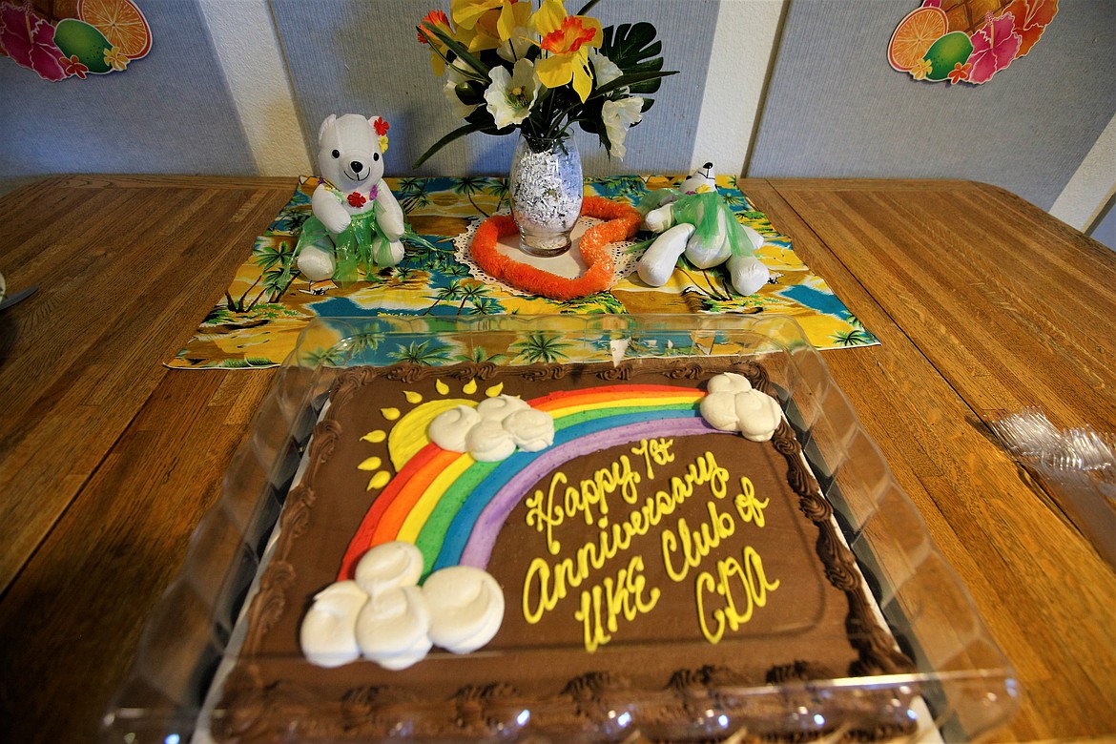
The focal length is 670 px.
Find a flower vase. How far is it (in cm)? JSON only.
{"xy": [546, 193], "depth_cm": 70.2}
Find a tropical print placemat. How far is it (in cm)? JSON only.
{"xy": [457, 292], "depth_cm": 69.8}
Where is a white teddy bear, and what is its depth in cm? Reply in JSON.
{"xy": [352, 203], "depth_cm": 68.3}
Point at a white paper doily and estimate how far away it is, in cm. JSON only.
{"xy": [549, 264], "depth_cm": 74.5}
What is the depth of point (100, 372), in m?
0.599
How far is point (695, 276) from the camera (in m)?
0.737
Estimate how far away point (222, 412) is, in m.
0.567
